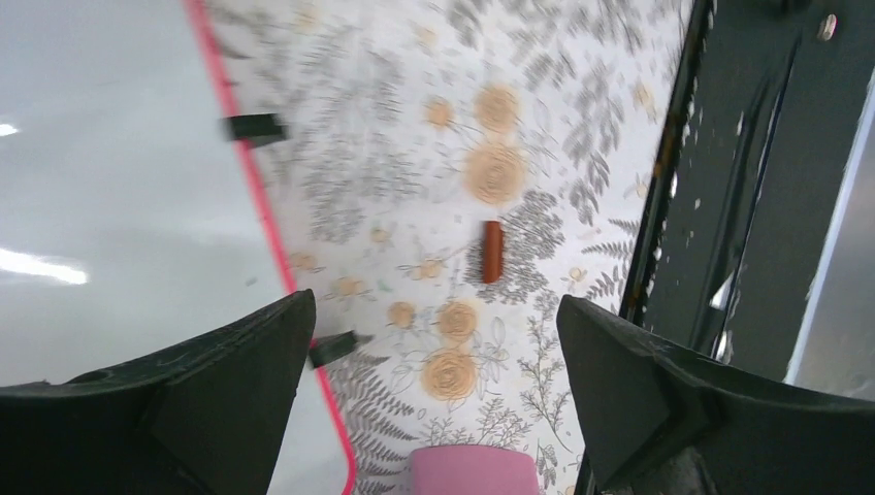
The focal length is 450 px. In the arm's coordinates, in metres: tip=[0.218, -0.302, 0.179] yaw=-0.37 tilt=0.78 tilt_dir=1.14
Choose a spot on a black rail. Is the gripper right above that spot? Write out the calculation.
Black rail: pixel (743, 186)
Spot straight below the gripper: (424, 257)
Error right in the picture: about 0.223 m
Error up in the picture: about 0.049 m
Picture right, in the arm's axes = (cos(yaw), sin(yaw)) = (cos(-0.37), sin(-0.37)) = (0.932, -0.362)
Picture up, in the arm's axes = (-sin(yaw), cos(yaw)) = (0.362, 0.932)
Move = error right * picture right + error up * picture up = 0.223 * (0.932, -0.362) + 0.049 * (0.362, 0.932) = (0.226, -0.035) m
Goal = tip + move = (0.218, -0.302) + (0.226, -0.035) = (0.444, -0.337) m
Length of the move = sqrt(0.226^2 + (-0.035)^2) = 0.229 m
Lined up (within 0.02 m)? 0.229 >= 0.02, so no
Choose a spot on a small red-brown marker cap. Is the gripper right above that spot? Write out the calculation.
Small red-brown marker cap: pixel (492, 251)
Spot straight below the gripper: (424, 257)
Error right in the picture: about 0.046 m
Error up in the picture: about 0.005 m
Picture right, in the arm's axes = (cos(yaw), sin(yaw)) = (cos(-0.37), sin(-0.37)) = (0.932, -0.362)
Picture up, in the arm's axes = (-sin(yaw), cos(yaw)) = (0.362, 0.932)
Move = error right * picture right + error up * picture up = 0.046 * (0.932, -0.362) + 0.005 * (0.362, 0.932) = (0.045, -0.012) m
Goal = tip + move = (0.218, -0.302) + (0.045, -0.012) = (0.263, -0.314) m
Length of the move = sqrt(0.045^2 + (-0.012)^2) = 0.047 m
Lined up (within 0.02 m)? 0.047 >= 0.02, so no
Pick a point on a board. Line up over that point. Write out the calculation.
Board: pixel (104, 186)
Spot straight below the gripper: (424, 257)
Error right in the picture: about -0.157 m
Error up in the picture: about 0.044 m
Picture right, in the arm's axes = (cos(yaw), sin(yaw)) = (cos(-0.37), sin(-0.37)) = (0.932, -0.362)
Picture up, in the arm's axes = (-sin(yaw), cos(yaw)) = (0.362, 0.932)
Move = error right * picture right + error up * picture up = -0.157 * (0.932, -0.362) + 0.044 * (0.362, 0.932) = (-0.130, 0.098) m
Goal = tip + move = (0.218, -0.302) + (-0.130, 0.098) = (0.088, -0.204) m
Length of the move = sqrt((-0.130)^2 + 0.098^2) = 0.163 m
Lined up to begin with (within 0.02 m)? 0.163 >= 0.02, so no
